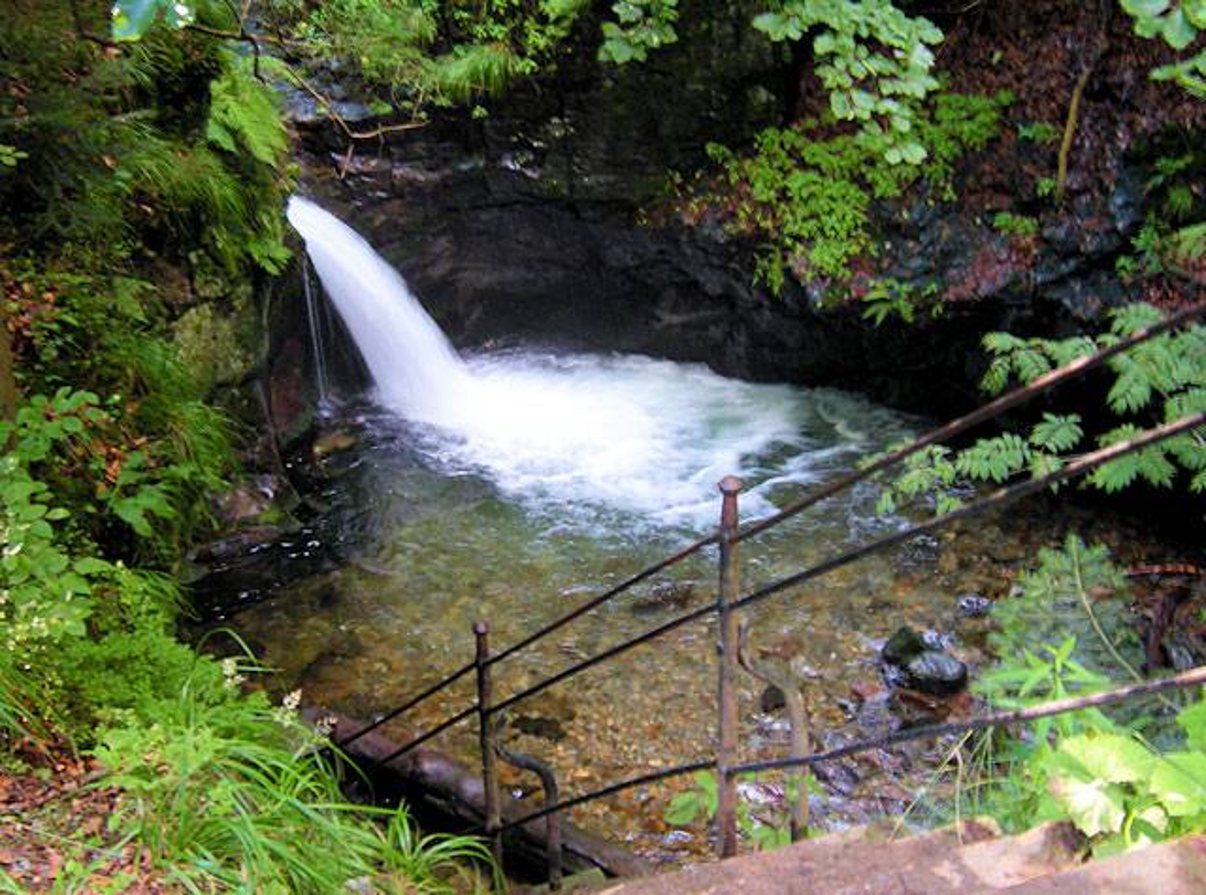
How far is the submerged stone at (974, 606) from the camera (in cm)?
569.1
